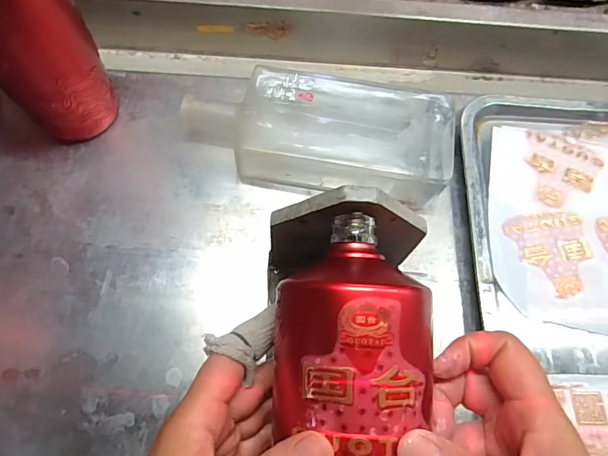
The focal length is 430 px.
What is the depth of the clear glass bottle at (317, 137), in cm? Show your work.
Opposite edges: (181, 114), (453, 155)
Real span ~ 23.8 cm
Span in the image = sqrt((453 - 181)**2 + (155 - 114)**2) = 275 px
Distance = focal length * real span / span in the image = 430 * 23.8 / 275 = 37.2 cm
